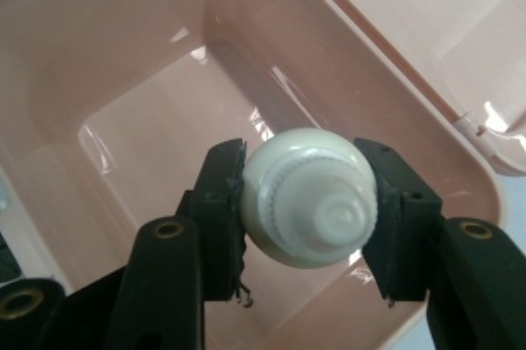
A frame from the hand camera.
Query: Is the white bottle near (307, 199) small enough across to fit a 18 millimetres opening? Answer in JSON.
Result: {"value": false}
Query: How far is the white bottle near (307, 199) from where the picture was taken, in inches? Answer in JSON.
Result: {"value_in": 2.9}
